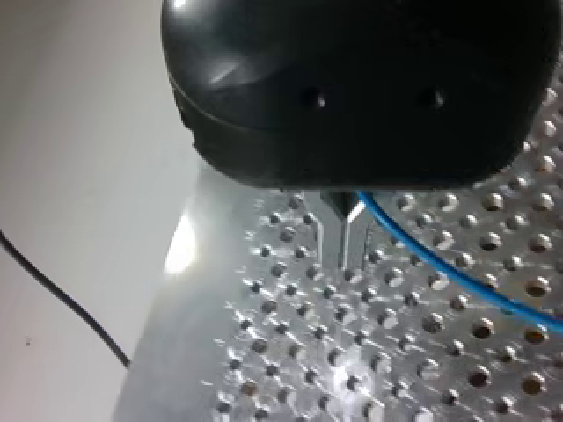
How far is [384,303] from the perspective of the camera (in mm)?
236

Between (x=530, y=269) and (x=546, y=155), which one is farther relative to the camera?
(x=546, y=155)

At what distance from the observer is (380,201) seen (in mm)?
264

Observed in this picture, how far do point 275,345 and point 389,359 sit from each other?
2.15 inches

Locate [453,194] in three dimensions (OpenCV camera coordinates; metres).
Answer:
(0.080, -0.008, 0.248)

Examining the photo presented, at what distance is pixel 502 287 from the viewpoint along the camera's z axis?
0.218 m

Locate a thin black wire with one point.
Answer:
[23, 264]

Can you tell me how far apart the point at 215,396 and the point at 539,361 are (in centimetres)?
14.1

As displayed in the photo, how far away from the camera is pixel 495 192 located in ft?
0.786

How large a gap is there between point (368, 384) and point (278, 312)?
0.184 feet

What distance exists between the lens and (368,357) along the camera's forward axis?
0.748 ft

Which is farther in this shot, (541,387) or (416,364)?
(416,364)

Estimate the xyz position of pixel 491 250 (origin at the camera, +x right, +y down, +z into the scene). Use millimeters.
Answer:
(90, 17, 227)

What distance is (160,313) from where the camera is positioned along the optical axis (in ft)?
0.934

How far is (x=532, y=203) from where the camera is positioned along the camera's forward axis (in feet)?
0.757

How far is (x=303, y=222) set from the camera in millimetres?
276

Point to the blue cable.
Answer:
[486,291]

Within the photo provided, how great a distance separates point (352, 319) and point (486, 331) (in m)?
0.057

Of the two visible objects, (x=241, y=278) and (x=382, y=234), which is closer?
(x=382, y=234)
